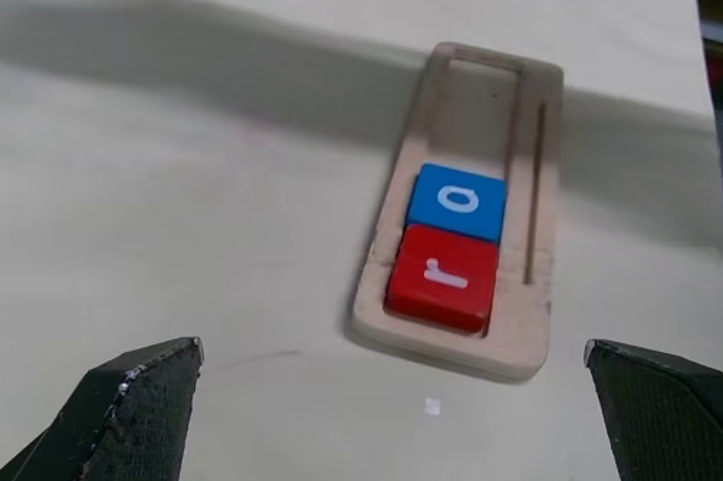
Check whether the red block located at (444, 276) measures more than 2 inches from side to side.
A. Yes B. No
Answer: B
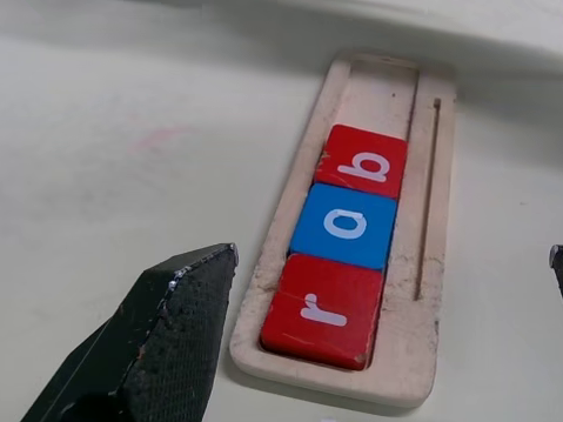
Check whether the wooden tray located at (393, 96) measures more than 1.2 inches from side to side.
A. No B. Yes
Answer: B
